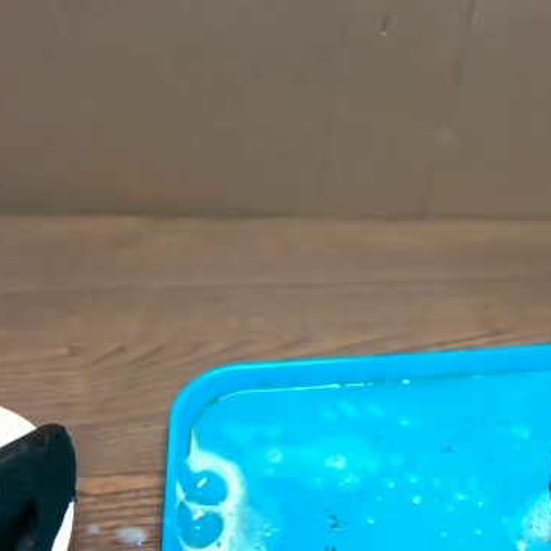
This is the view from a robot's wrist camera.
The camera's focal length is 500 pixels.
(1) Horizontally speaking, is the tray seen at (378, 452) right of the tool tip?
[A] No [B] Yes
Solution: [B] Yes
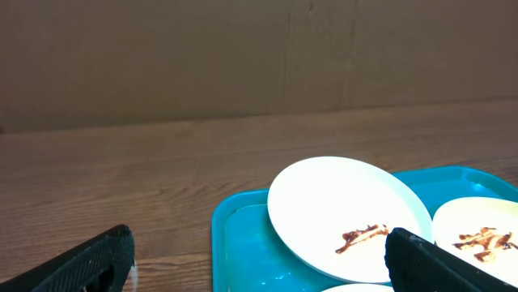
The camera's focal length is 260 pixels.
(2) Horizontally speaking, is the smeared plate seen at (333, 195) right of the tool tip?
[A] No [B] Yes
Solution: [B] Yes
